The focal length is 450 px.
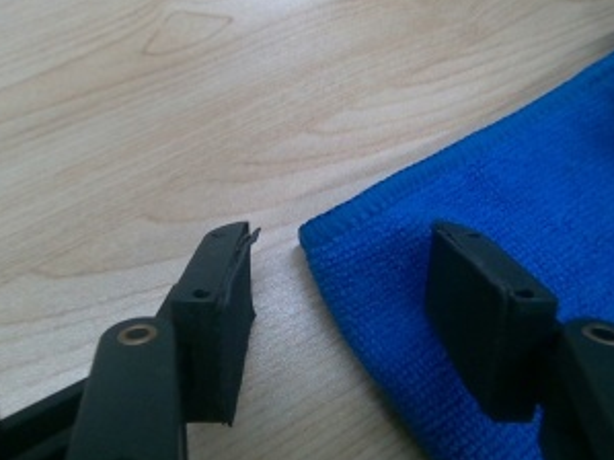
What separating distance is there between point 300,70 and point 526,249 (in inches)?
3.36

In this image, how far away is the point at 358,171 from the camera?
131 millimetres

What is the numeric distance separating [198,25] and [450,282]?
11.5 centimetres

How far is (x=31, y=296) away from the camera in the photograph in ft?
0.352

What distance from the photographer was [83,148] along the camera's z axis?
124 millimetres

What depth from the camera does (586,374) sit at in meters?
0.059

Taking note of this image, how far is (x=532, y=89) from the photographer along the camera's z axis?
150 millimetres

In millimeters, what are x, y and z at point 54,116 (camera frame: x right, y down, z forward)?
(-73, -33, 126)

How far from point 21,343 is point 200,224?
0.167 ft

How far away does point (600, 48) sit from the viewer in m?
0.161

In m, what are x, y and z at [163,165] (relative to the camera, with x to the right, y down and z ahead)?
(-0.041, -0.018, 0.124)

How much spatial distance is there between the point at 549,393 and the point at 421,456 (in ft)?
0.112

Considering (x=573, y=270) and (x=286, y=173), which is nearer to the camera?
(x=573, y=270)

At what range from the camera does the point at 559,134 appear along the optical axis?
12.6cm

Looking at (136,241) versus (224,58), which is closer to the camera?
(136,241)

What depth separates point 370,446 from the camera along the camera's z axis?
0.340ft

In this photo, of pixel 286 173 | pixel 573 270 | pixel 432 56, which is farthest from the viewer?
pixel 432 56

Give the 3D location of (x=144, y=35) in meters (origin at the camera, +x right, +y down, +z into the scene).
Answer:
(-0.052, -0.062, 0.141)

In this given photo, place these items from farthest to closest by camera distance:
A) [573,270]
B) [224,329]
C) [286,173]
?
[286,173]
[573,270]
[224,329]

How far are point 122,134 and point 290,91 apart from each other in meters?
0.052

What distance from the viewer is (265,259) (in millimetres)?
118

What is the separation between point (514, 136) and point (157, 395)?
11.3 cm
